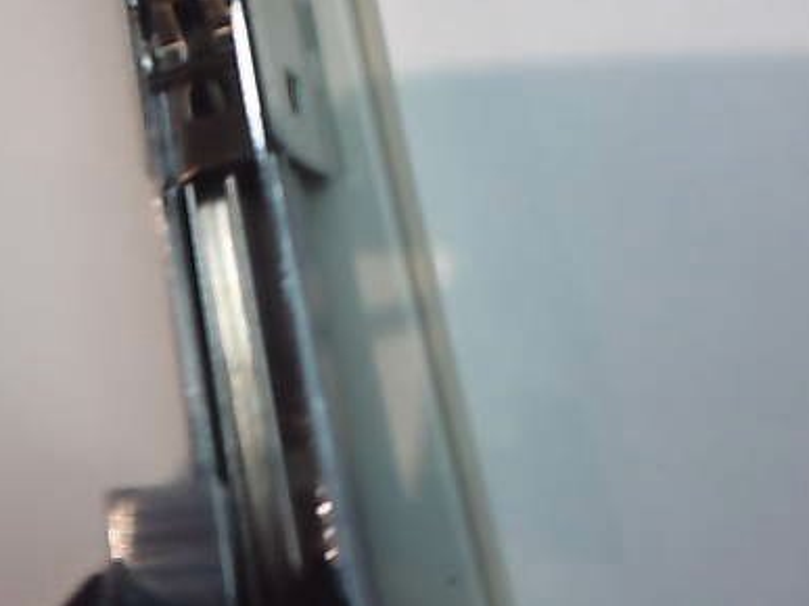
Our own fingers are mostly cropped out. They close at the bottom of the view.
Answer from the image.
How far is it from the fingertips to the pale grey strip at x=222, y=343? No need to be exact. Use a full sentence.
The gap from the gripper tips to the pale grey strip at x=222, y=343 is around 27 mm.

